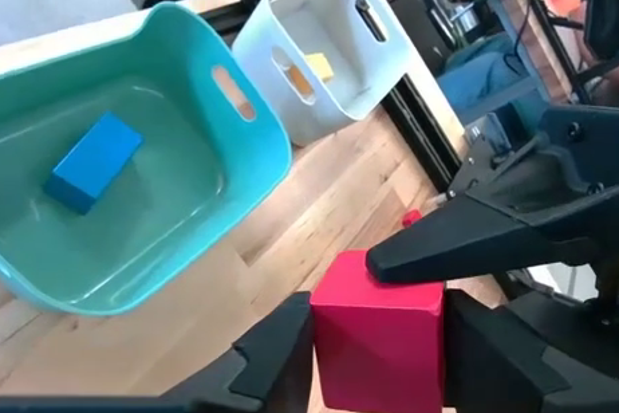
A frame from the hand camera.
Operator: Length of the blue block at x=93, y=162 (longest side)? [centimeters]
Robot: 6.5cm
Operator: What's the camera depth reading for the red block at x=379, y=321? [centimeters]
Robot: 9.2cm
Operator: What's the camera depth reading for the blue block at x=93, y=162? [centimeters]
Robot: 27.3cm
